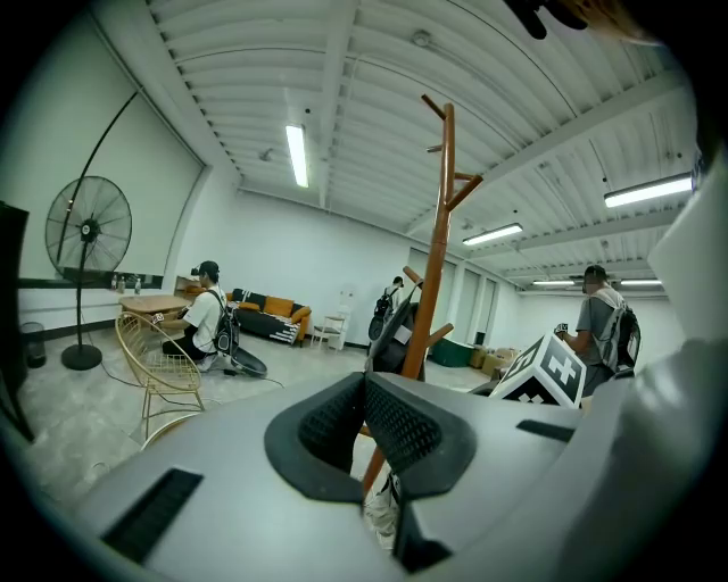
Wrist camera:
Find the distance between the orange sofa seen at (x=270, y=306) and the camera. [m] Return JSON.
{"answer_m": 3.89}

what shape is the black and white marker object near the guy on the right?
It's a cube.

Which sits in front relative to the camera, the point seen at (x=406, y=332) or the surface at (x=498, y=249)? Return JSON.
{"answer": "point seen at (x=406, y=332)"}

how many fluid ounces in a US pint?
16 fl oz

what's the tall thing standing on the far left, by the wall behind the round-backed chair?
a standing fan

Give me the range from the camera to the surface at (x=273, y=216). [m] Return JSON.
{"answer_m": 4.08}

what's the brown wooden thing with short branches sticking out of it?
a coat rack

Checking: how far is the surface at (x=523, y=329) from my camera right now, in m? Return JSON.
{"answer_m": 5.75}

